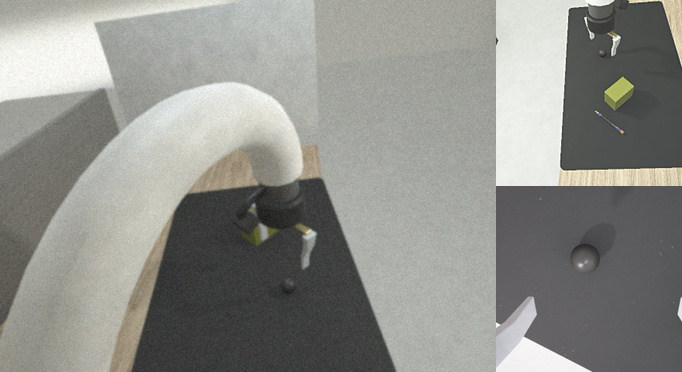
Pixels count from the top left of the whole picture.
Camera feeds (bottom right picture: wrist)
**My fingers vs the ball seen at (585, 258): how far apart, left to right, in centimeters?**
Should be 2.0 centimeters to the left.

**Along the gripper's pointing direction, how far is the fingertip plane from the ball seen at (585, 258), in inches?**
About 1.9 inches along the axis.

